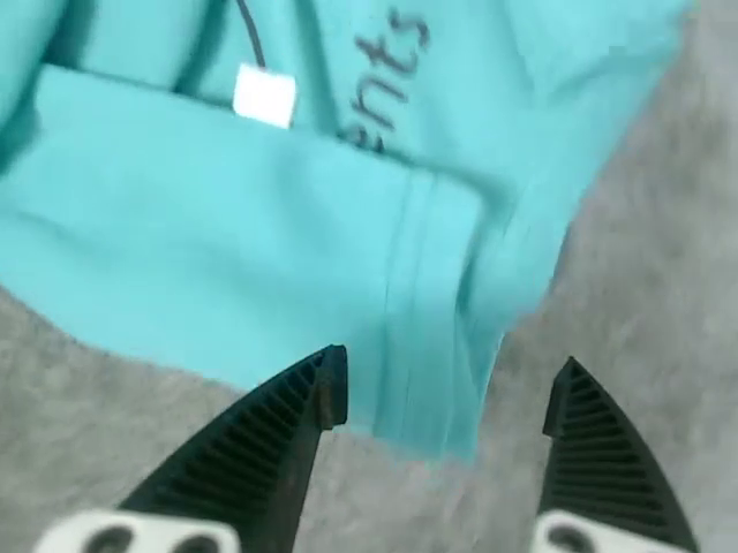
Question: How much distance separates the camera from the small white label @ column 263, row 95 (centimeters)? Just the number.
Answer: 13.8

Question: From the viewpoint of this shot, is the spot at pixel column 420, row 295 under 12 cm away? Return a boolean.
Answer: False

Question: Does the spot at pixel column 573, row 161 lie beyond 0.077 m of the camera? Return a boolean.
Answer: True

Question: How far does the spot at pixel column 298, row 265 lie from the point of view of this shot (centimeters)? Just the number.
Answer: 14.6

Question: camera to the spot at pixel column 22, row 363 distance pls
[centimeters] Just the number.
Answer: 15.8

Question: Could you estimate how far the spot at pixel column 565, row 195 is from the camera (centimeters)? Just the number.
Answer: 15.3

